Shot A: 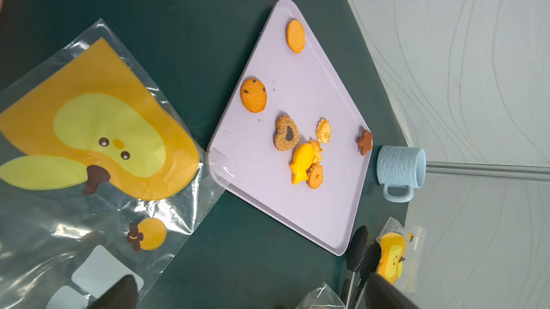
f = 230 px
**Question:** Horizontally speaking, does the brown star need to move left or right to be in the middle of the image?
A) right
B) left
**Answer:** B

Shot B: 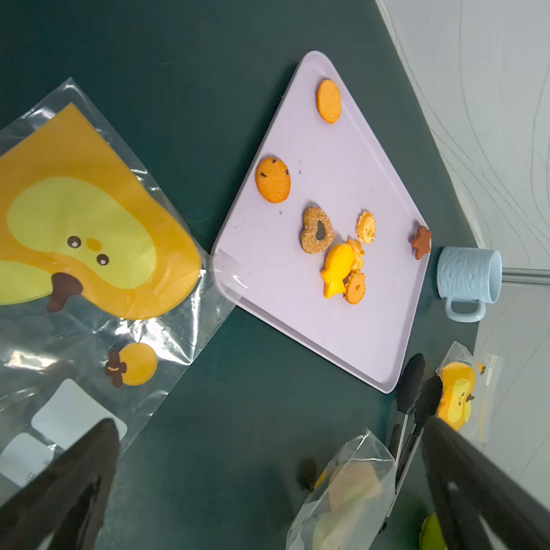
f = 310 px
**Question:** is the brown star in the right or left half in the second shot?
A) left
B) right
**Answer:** B

